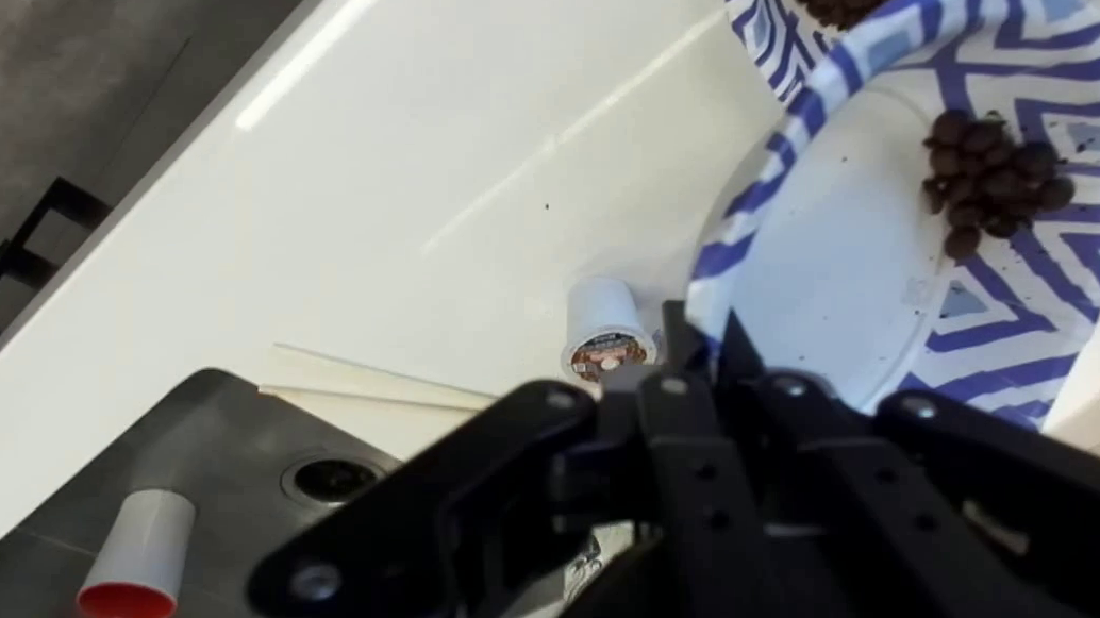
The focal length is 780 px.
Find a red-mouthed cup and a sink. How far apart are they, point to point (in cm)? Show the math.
Red-mouthed cup: pixel (146, 537), depth ≈ 78.8 cm
Sink: pixel (216, 440), depth ≈ 78.5 cm
Offset in the image plane ≈ 12.2 cm
Depth offset = 78.8 - 78.5 = 0.3 cm
Straight-line distance = √(offset in the image plane² + depth offset²) = √(12.2² + 0.3²) = 12.2 cm
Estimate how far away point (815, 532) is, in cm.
9.8
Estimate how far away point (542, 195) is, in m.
0.393
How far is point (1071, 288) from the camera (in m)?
0.185
